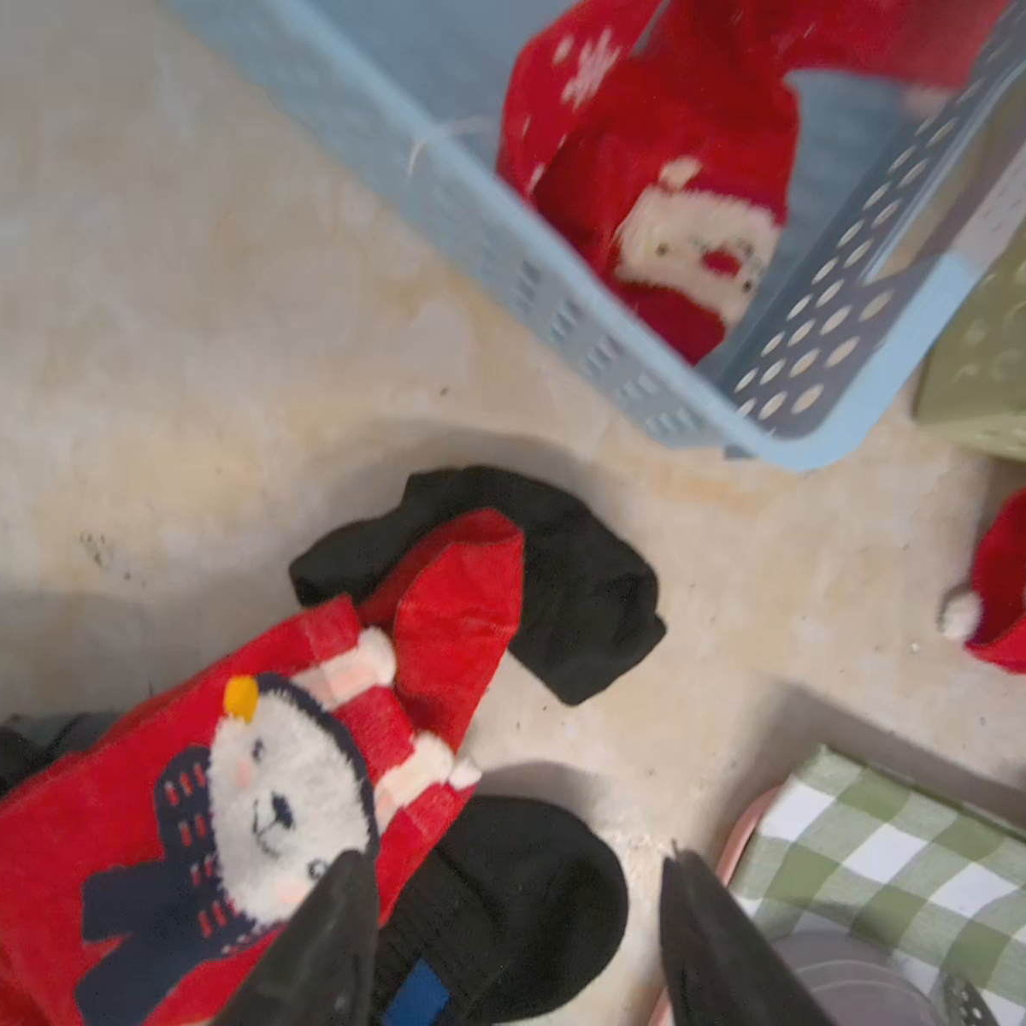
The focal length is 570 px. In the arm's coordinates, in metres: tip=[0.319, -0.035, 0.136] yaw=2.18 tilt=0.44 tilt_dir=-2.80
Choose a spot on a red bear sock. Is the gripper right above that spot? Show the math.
Red bear sock: at (265, 800)
Spot straight below the gripper: (468, 702)
Error right in the picture ≈ -0.056 m
Error up in the picture ≈ -0.016 m
Picture right, in the arm's axes = (cos(yaw), sin(yaw)) = (cos(2.18), sin(2.18)) = (-0.572, 0.820)
Picture up, in the arm's axes = (-sin(yaw), cos(yaw)) = (-0.820, -0.572)
Move = error right * picture right + error up * picture up = -0.056 * (-0.572, 0.820) + (-0.016) * (-0.820, -0.572) = (0.045, -0.037) m
Goal = tip + move = (0.319, -0.035) + (0.045, -0.037) = (0.364, -0.072) m
Length of the move = sqrt(0.045^2 + (-0.037)^2) = 0.058 m
Lined up (within 0.02 m)? 0.058 >= 0.02, so no
